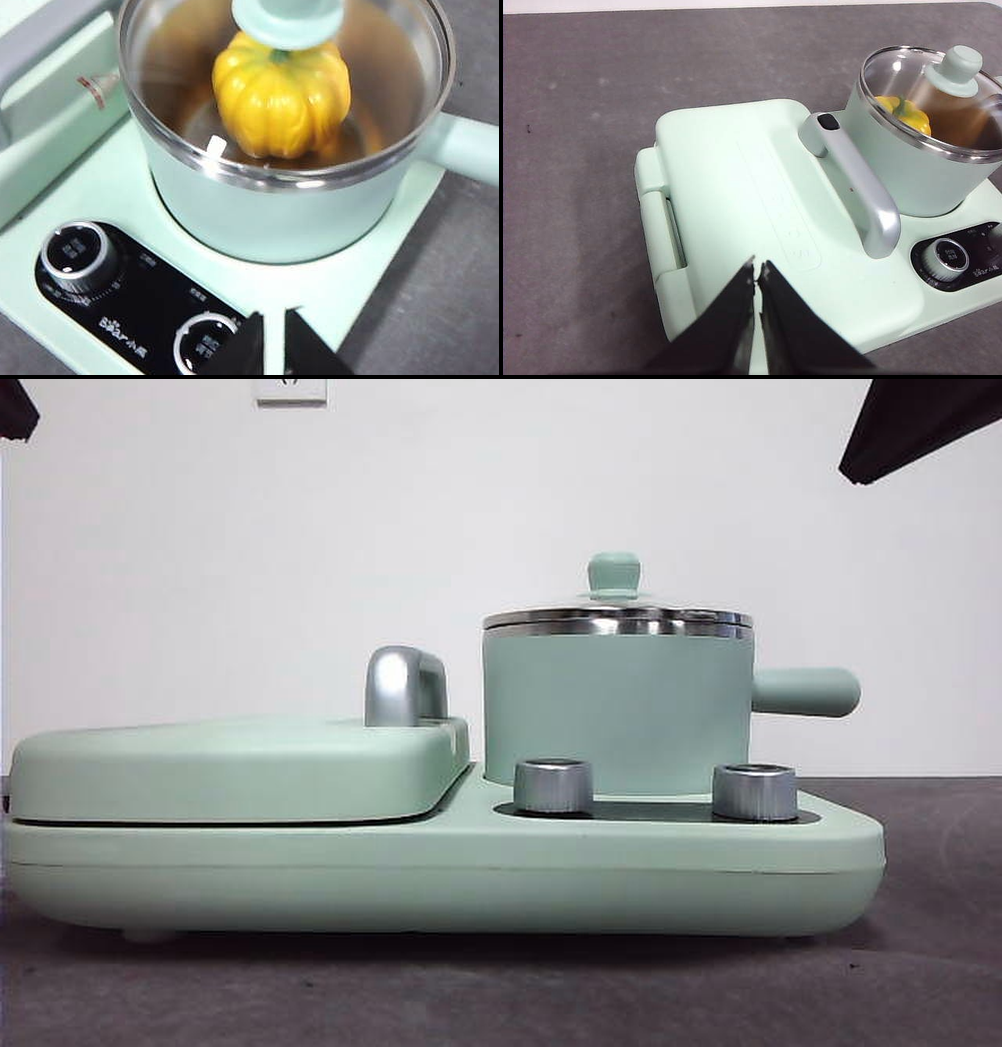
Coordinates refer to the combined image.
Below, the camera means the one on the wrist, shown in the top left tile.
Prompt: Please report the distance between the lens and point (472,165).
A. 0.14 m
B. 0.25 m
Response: B. 0.25 m

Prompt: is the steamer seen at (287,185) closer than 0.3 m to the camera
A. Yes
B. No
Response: A. Yes

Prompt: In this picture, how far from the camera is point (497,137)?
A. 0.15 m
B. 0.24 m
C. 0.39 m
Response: B. 0.24 m

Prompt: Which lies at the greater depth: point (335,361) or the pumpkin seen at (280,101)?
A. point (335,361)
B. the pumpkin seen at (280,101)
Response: B. the pumpkin seen at (280,101)

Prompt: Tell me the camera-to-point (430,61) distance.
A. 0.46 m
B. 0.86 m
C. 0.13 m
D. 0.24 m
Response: D. 0.24 m

